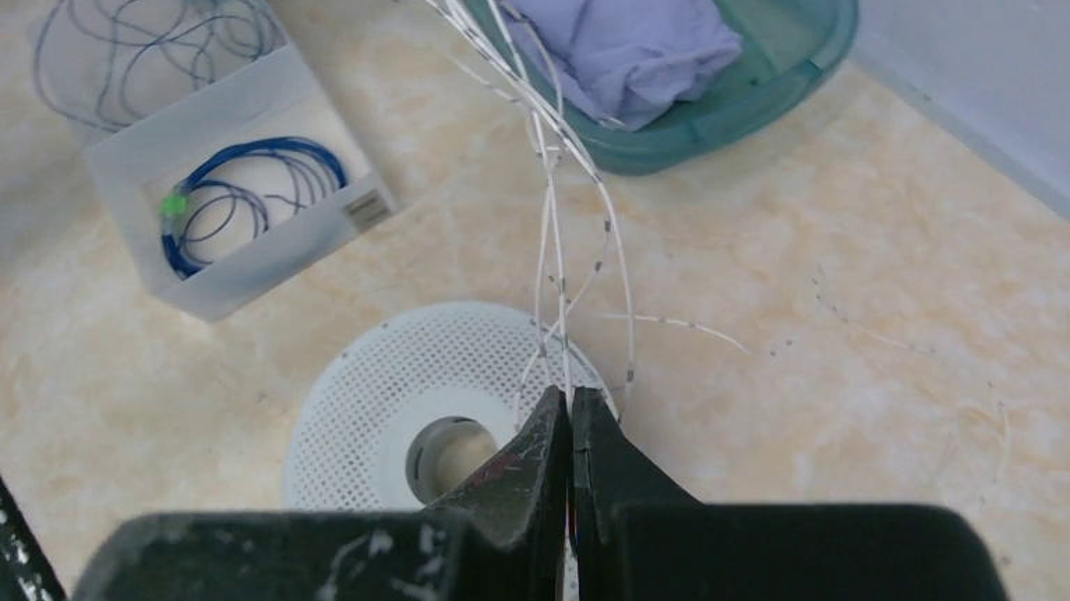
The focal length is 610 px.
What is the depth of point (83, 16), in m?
0.521
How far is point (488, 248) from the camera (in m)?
0.465
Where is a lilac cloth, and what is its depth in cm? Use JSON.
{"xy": [638, 38], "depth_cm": 44.5}
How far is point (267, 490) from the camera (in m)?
0.410
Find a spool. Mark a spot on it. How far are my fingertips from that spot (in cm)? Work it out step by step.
Where the fingertips would meet: at (575, 397), depth ≈ 14.9 cm
Spool: at (405, 421), depth ≈ 35.6 cm
Ahead = object depth - fingertip depth = 35.6 - 14.9 = 20.7 cm
Right of the fingertips ≈ -10.6 cm
Down from the fingertips ≈ 4.3 cm
Distance = √(ahead² + right² + down²) = √(20.7² + (-10.6)² + 4.3²) = 23.7 cm
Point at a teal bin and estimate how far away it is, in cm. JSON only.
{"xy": [790, 13], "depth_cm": 48.7}
